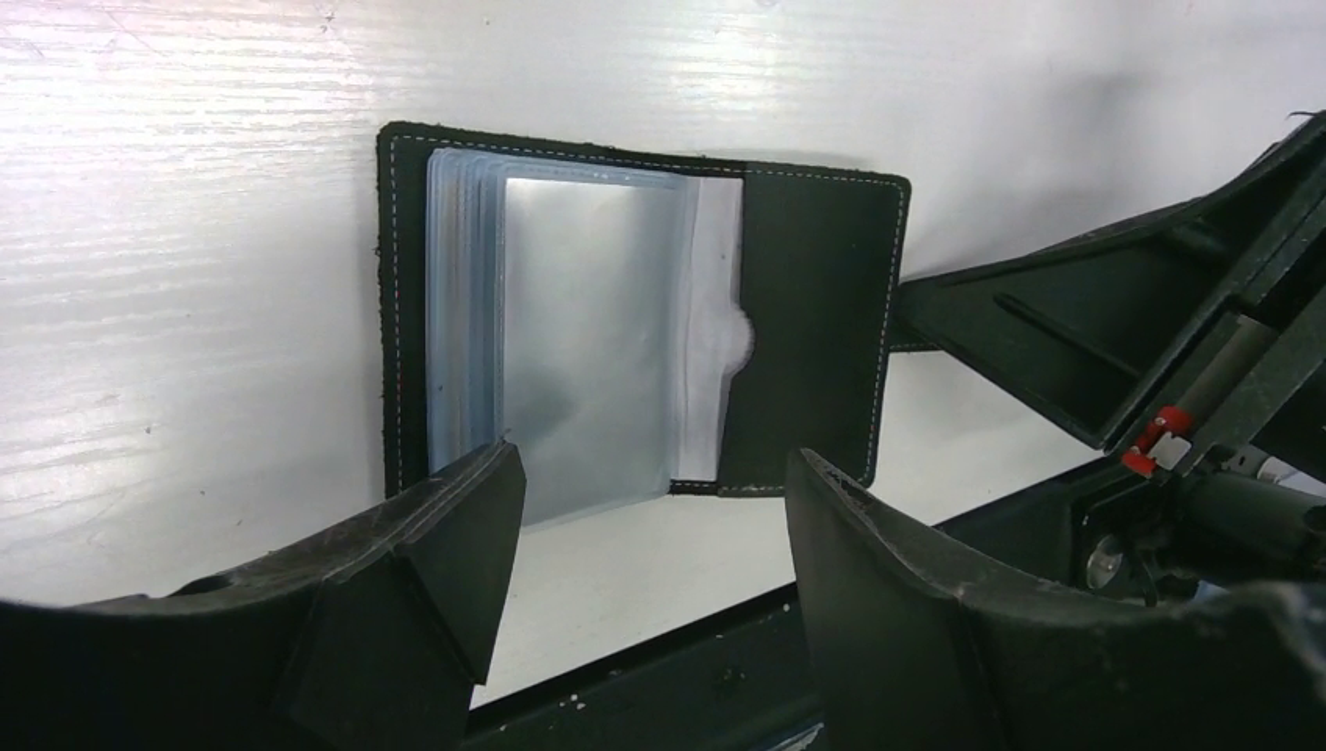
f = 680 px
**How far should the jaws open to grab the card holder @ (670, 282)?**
roughly 4.1 inches

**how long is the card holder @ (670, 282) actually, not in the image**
roughly 6.2 inches

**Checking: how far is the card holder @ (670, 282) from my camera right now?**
roughly 7.9 inches

